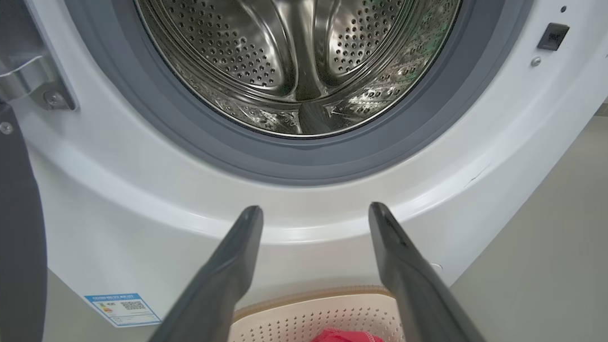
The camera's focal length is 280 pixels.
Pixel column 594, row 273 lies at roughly 20.3 inches from the camera.
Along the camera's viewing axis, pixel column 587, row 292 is 19.2 inches out.
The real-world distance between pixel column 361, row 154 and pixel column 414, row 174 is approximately 2.7 inches.
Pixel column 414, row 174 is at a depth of 11.6 inches.
